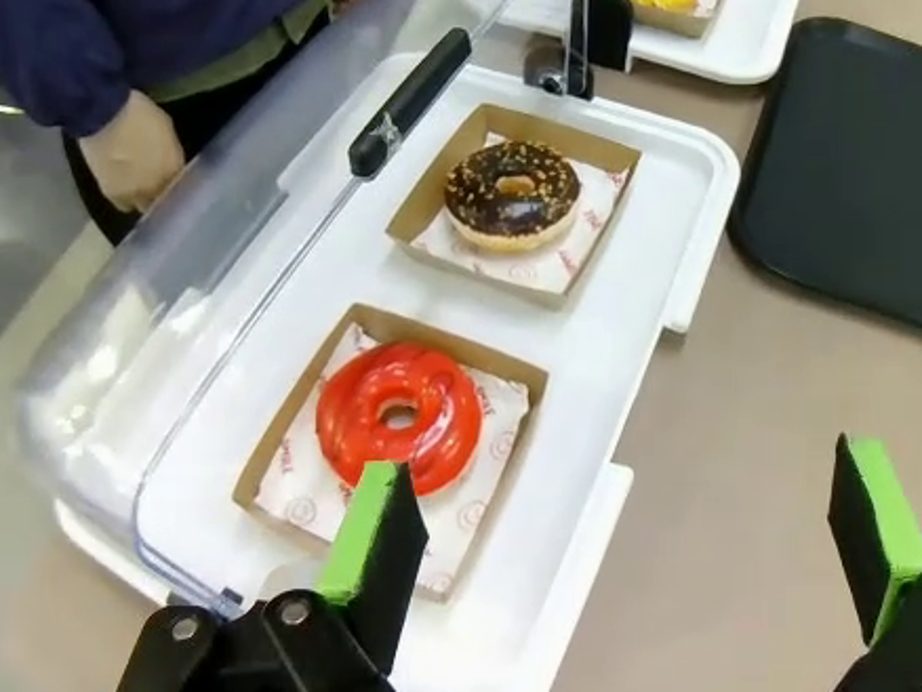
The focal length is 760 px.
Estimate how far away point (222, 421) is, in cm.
42.5
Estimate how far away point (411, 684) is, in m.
0.331
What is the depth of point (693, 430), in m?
0.443
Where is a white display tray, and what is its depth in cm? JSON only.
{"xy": [742, 47], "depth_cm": 67.7}
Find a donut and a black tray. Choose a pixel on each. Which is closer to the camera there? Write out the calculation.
Donut: at (512, 194), depth ~ 51.4 cm
Black tray: at (891, 196), depth ~ 57.4 cm
Compare the depths: 51.4 < 57.4
Closer: donut
